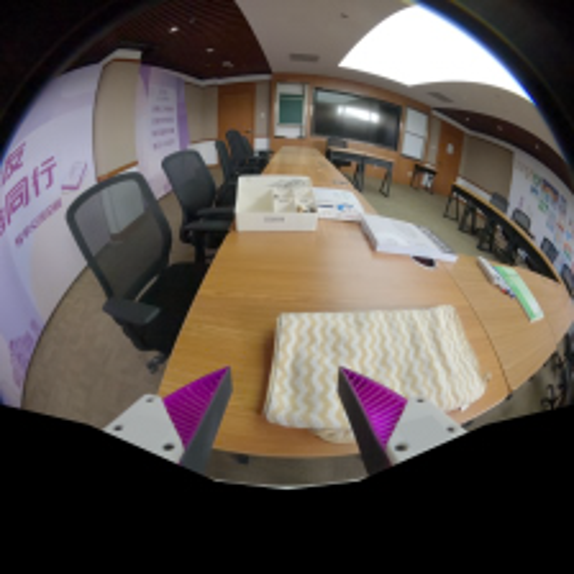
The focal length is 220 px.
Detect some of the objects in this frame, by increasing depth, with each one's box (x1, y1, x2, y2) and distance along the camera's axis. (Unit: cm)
- yellow white striped towel: [264, 305, 487, 443]; 26.6 cm
- white thick book: [361, 215, 456, 261]; 56.1 cm
- white storage box: [236, 174, 318, 231]; 61.9 cm
- black mesh office chair: [67, 172, 205, 372]; 64.4 cm
- white thick book: [313, 187, 364, 220]; 74.4 cm
- black mesh office chair: [161, 149, 233, 264]; 90.3 cm
- black mesh office chair: [215, 141, 254, 208]; 170.8 cm
- black mesh office chair: [226, 131, 266, 174]; 221.6 cm
- black mesh office chair: [241, 133, 274, 161]; 249.4 cm
- large black display screen: [313, 90, 402, 149]; 406.3 cm

